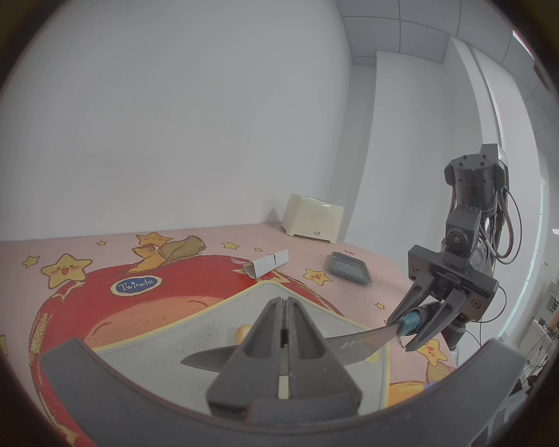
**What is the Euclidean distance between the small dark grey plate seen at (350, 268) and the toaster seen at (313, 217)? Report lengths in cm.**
Between the small dark grey plate seen at (350, 268) and the toaster seen at (313, 217), the distance is 26.7 cm.

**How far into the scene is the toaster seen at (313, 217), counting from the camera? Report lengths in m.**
The estimated depth of the toaster seen at (313, 217) from the camera is 0.577 m.

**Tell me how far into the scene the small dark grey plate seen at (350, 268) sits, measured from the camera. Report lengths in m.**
Looking through the camera, the small dark grey plate seen at (350, 268) is about 0.350 m away.

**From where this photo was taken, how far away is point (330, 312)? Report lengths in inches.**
The camera is separated from point (330, 312) by 7.4 in.

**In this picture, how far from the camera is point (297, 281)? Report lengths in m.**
Point (297, 281) is at a depth of 0.264 m.

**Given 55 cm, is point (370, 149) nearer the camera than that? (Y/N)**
N.

